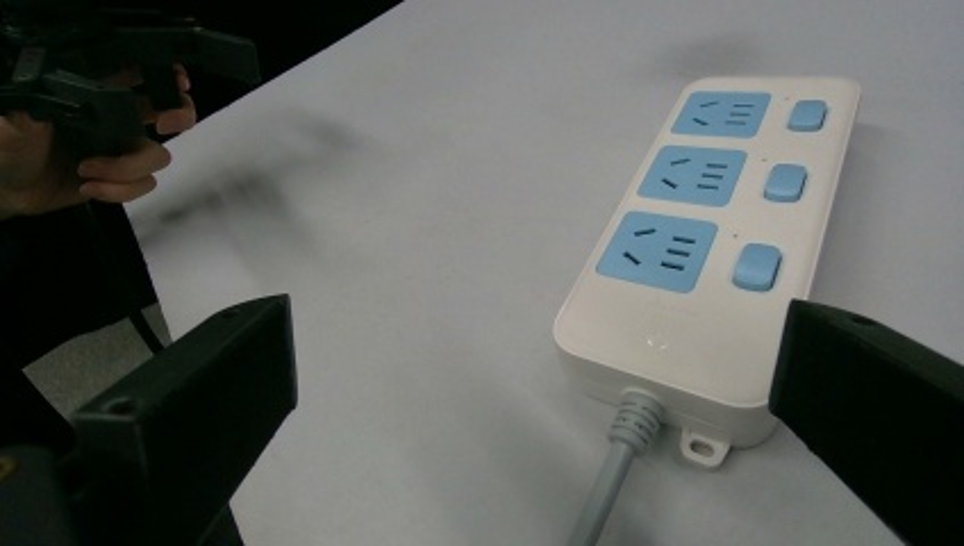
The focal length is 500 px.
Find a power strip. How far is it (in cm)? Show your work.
Pixel: (694, 249)
Edge pixels: (606, 228), (811, 281)
Span in the image = sqrt((811 - 606)^2 + (281 - 228)^2) = 212 px
Actual span ≈ 6.8 cm
Distance from the camera = focal length * actual span / span in the image = 500 * 6.8 / 212 = 16.0 cm
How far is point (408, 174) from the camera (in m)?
0.318
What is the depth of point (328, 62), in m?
0.515
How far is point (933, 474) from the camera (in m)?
0.065
